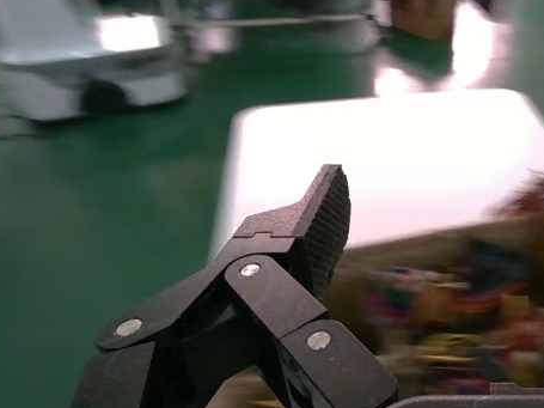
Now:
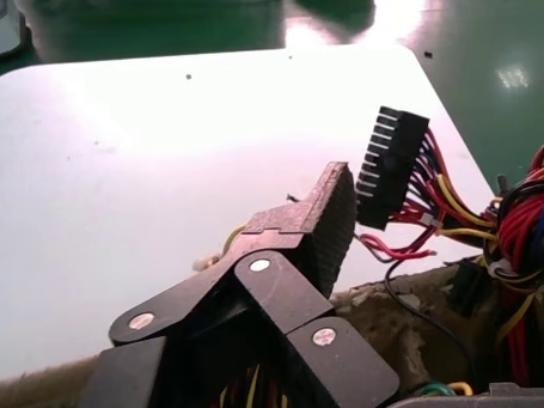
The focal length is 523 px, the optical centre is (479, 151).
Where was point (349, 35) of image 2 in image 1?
[436, 81]
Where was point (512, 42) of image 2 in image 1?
out of view
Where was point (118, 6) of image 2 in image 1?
[244, 59]
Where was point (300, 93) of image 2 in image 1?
[443, 127]
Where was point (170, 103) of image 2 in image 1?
[355, 133]
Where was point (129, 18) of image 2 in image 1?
[255, 69]
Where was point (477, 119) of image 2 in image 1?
out of view
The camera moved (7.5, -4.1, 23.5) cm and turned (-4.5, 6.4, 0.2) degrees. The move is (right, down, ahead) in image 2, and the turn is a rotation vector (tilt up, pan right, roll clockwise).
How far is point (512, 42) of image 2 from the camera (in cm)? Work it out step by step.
In image 1: out of view, so can't triangulate
Depth ≈ 252.2 cm
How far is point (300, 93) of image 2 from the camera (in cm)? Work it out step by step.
In image 1: (443, 127)
Lens distortion: small
Corrected for the turn = (443, 127) rotated by (4.5, -6.4, -0.2) degrees = (383, 85)
Shift in x = 383 - 300 = 83 px
Pixels from centre = 383 - 479 = -96 px
Depth = (focal length * move right - pixels from centre * move ahead) / shift = (523 * 7.5 - (-96) * 23.5) / 83 = (3922.5 - (-2256)) / 83 = 6178.5 / 83 = 74.4 cm
